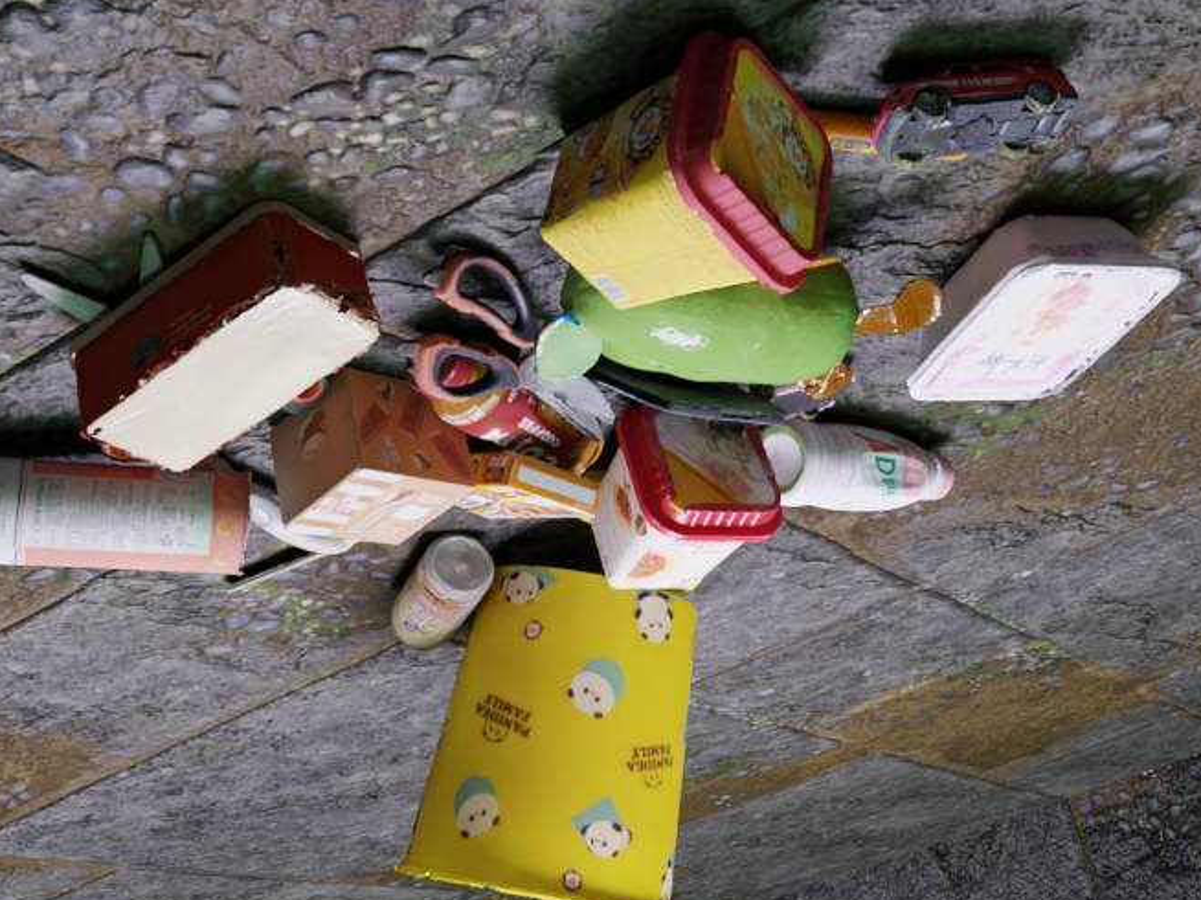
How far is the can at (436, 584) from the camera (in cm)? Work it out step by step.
Endpoints: (477, 539), (406, 644)
Actual size: about 10.4 cm
Size in pixels = sqrt((477 - 406)^2 + (644 - 539)^2) = 127 px
Focal length: about 1690 px
Distance from the camera = focal length * actual size / size in pixels = 1690 * 10.4 / 127 = 138.4 cm
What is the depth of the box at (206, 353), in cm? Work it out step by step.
Endpoints: (83, 436), (353, 243)
Actual size: about 18.6 cm
Size in pixels = sqrt((353 - 83)^2 + (436 - 243)^2) = 332 px
Distance from the camera = focal length * actual size / size in pixels = 1690 * 18.6 / 332 = 94.7 cm
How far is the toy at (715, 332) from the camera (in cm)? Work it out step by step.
Endpoints: (544, 332), (940, 314)
Actual size: about 24.6 cm
Size in pixels = sqrt((940 - 544)^2 + (332 - 314)^2) = 396 px
Distance from the camera = focal length * actual size / size in pixels = 1690 * 24.6 / 396 = 105.0 cm
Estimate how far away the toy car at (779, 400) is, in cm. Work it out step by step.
Endpoints: (688, 400), (850, 381)
Actual size: about 11.9 cm
Size in pixels = sqrt((850 - 688)^2 + (400 - 381)^2) = 163 px
Distance from the camera = focal length * actual size / size in pixels = 1690 * 11.9 / 163 = 123.4 cm
